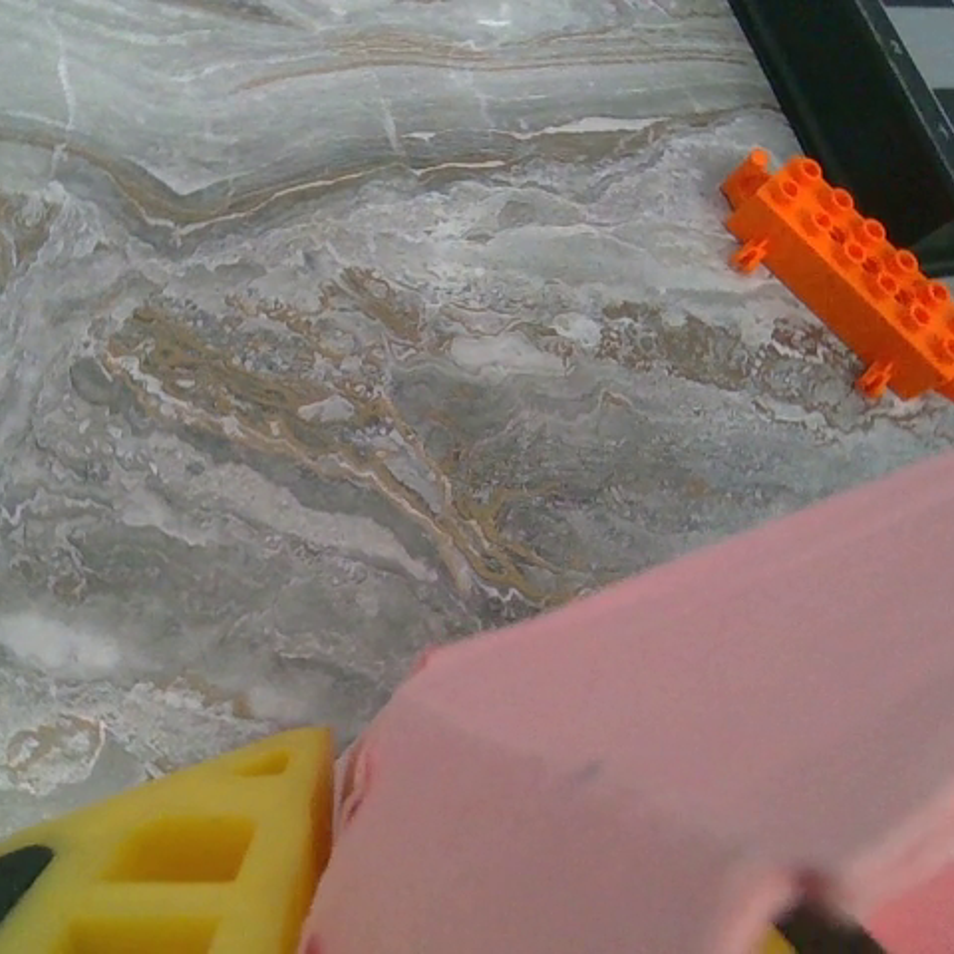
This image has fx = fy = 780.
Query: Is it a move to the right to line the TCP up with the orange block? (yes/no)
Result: yes
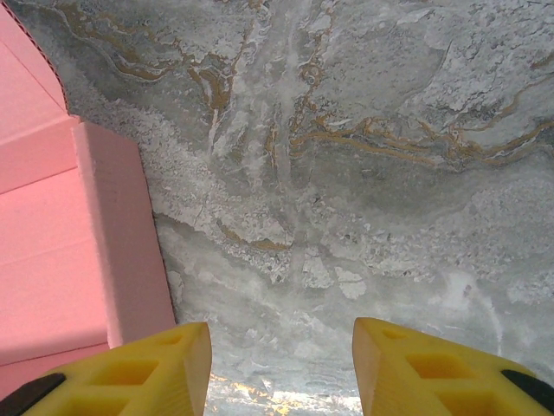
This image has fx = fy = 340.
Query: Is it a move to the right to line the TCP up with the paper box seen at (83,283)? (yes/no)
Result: no
